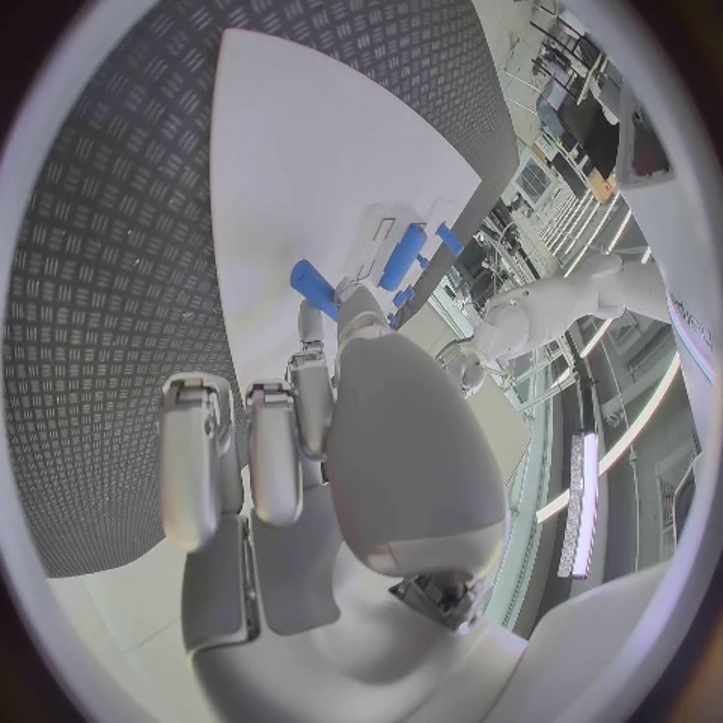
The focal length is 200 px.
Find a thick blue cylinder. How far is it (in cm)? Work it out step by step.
Location: (402, 256)
Edge pixels: (383, 288), (422, 227)
Size in pixels = √((422 − 383)² + (288 − 227)²) = 72 px
Real size ≈ 6.4 cm
Depth = focal length × real size / size in pixels = 200 × 6.4 / 72 = 17.8 cm
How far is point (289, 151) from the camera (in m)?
0.070
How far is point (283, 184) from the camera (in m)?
0.080
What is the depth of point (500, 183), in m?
0.345
